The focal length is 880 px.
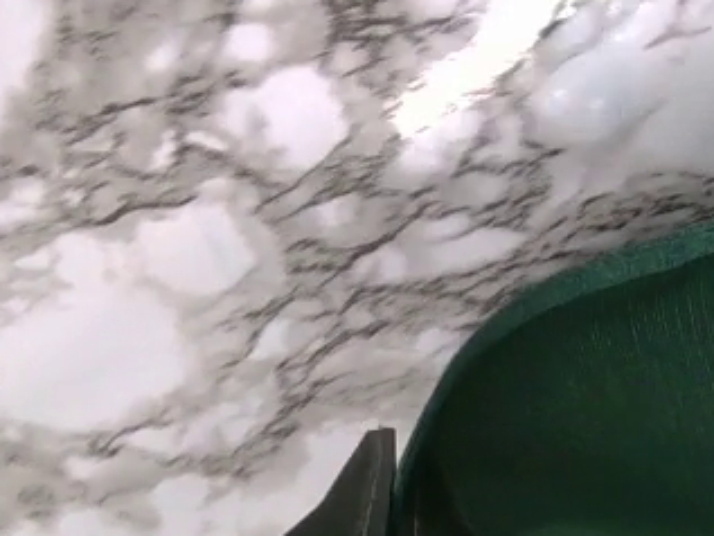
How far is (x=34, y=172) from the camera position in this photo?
23.0cm

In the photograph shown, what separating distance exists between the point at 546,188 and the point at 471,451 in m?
0.060

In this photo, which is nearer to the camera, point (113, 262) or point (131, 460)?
point (113, 262)

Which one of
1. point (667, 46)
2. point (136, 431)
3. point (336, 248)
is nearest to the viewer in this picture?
point (667, 46)

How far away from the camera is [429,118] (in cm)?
18.6

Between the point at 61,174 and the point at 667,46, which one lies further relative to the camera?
the point at 61,174

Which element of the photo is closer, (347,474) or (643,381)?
(347,474)

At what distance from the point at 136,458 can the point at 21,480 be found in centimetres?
4.7

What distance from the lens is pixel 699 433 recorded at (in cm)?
17.5

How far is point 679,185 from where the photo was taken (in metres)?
0.170

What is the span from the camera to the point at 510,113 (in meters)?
0.179

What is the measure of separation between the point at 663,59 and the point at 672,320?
0.051 metres

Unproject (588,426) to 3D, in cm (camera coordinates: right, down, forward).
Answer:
(5.0, 3.4, 18.3)

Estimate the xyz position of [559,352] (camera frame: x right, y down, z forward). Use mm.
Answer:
(43, 18, 183)

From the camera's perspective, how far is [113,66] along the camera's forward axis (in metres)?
0.210

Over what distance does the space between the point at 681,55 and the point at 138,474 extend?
0.598 feet

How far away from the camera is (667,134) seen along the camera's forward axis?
6.62 inches

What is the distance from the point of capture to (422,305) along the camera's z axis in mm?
202

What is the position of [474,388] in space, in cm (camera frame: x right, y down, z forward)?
(2.6, 2.7, 19.2)

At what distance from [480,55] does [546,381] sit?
0.068m

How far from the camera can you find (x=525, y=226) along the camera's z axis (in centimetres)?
18.6

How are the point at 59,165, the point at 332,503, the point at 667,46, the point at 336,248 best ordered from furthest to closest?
1. the point at 59,165
2. the point at 336,248
3. the point at 667,46
4. the point at 332,503

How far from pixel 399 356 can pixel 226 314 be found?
1.80 inches
